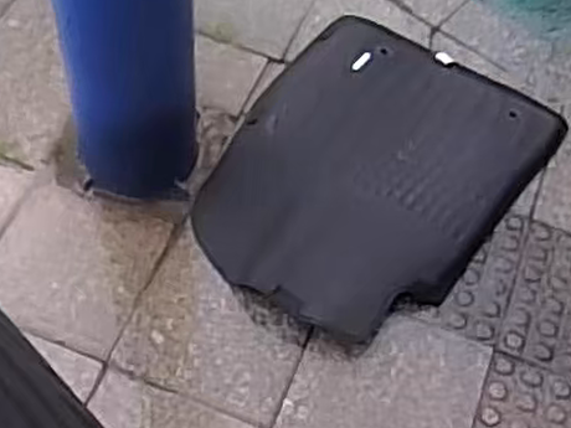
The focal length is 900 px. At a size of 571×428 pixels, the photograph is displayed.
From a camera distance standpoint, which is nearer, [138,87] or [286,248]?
[138,87]

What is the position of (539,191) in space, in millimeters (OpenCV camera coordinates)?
(494, -44, 1791)

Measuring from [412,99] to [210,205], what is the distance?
0.47 metres

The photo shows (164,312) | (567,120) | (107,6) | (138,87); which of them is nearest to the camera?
(107,6)

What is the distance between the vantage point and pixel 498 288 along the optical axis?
1661 millimetres

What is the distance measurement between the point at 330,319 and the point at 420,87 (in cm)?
55.8

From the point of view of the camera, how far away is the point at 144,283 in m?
1.61

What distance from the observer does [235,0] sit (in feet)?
6.57

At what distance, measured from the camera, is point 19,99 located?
5.904ft

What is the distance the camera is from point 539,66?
197.3cm

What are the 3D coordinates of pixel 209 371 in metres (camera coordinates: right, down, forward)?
(-0.130, 0.269, 1.524)

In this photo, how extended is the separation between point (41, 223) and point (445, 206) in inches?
29.44

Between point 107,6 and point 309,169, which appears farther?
point 309,169

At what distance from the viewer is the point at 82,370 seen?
1.51 m

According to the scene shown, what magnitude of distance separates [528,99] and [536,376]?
60.8cm

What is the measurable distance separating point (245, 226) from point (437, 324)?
1.267 feet

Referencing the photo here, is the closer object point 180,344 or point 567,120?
point 180,344

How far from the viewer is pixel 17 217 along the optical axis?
166.1 cm

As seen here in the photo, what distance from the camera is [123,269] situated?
5.341ft

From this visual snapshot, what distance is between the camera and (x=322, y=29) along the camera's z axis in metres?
1.98

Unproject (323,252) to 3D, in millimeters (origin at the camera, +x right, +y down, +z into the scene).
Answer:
(67, 69, 1610)

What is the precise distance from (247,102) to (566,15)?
799mm

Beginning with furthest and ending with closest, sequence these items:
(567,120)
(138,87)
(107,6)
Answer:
(567,120), (138,87), (107,6)
